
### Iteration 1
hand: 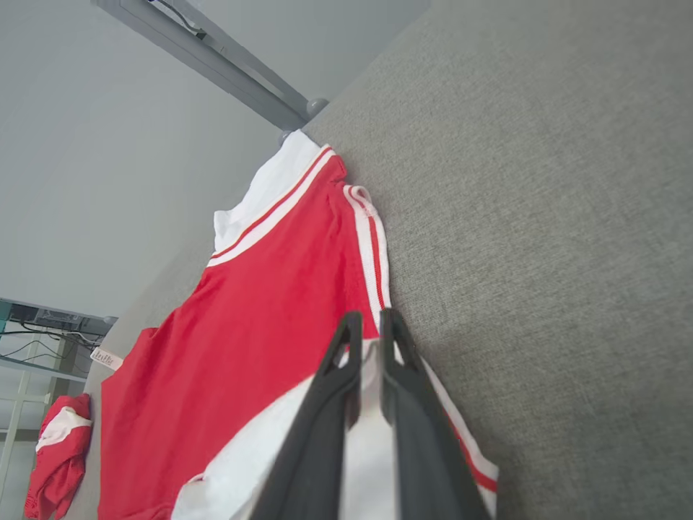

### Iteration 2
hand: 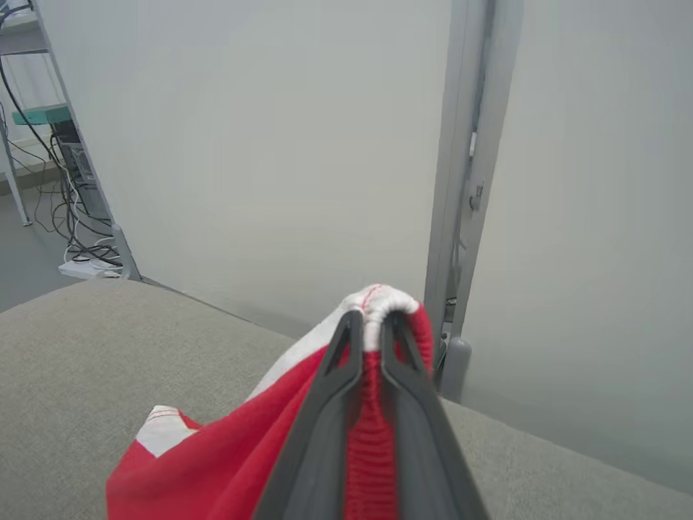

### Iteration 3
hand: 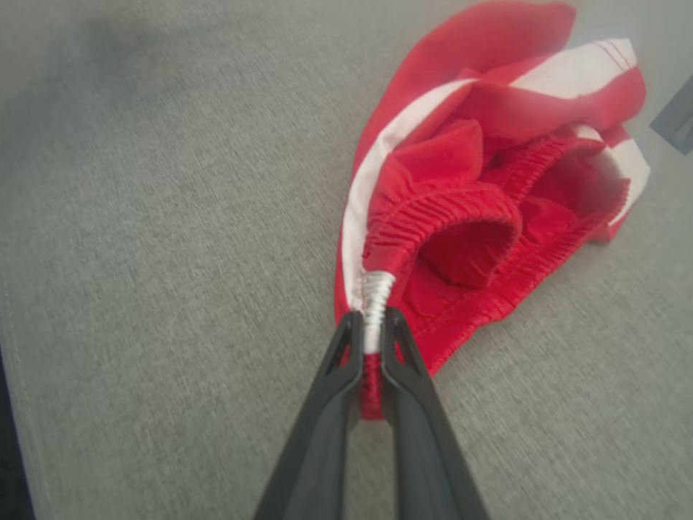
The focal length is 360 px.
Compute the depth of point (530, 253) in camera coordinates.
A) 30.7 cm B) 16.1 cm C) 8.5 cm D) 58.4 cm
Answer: B)
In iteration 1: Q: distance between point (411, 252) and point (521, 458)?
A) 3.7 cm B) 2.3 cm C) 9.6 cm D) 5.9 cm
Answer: C)
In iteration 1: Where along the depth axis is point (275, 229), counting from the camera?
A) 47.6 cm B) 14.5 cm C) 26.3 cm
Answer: C)
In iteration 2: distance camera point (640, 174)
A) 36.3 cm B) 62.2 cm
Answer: A)
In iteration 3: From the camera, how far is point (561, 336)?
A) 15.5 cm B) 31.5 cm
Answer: A)
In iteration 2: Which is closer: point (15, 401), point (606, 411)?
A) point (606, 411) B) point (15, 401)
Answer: B)
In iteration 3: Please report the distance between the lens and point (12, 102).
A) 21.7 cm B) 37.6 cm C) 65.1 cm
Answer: A)
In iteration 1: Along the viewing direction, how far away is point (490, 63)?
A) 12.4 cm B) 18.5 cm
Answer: B)
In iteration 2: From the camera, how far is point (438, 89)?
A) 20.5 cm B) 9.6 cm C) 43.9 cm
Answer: C)
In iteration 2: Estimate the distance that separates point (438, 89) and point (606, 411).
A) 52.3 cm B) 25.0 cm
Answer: A)
